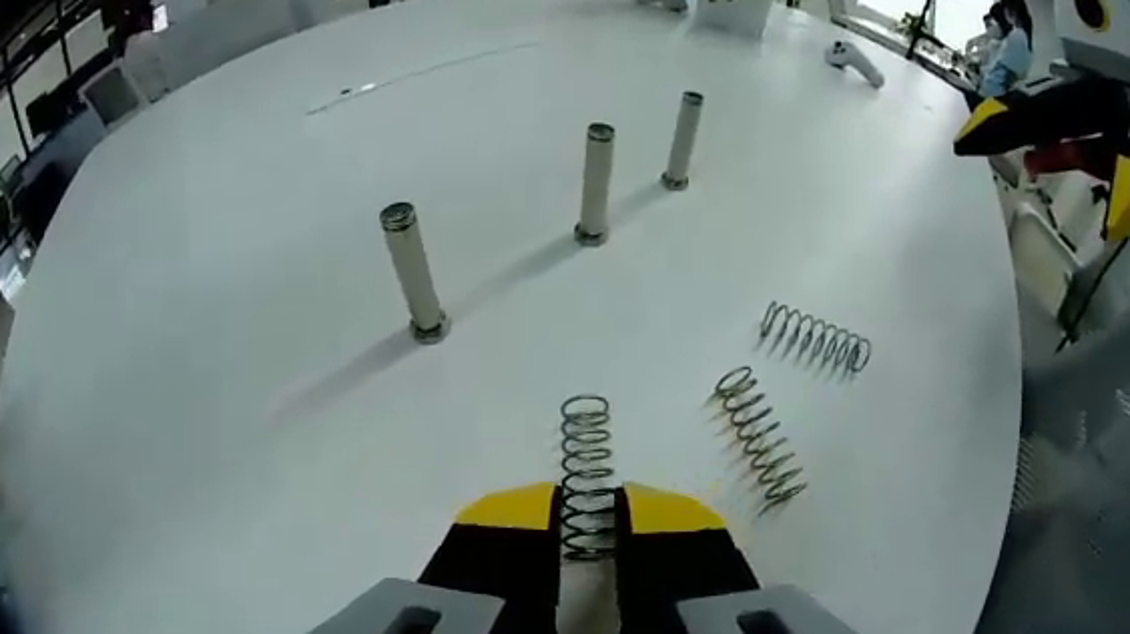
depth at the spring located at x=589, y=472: 12.9cm
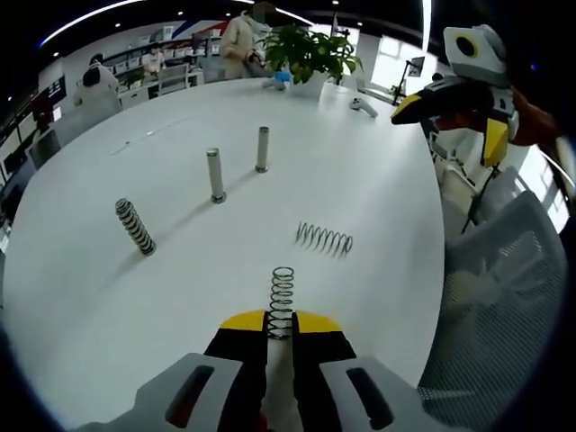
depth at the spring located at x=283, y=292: 13.8cm
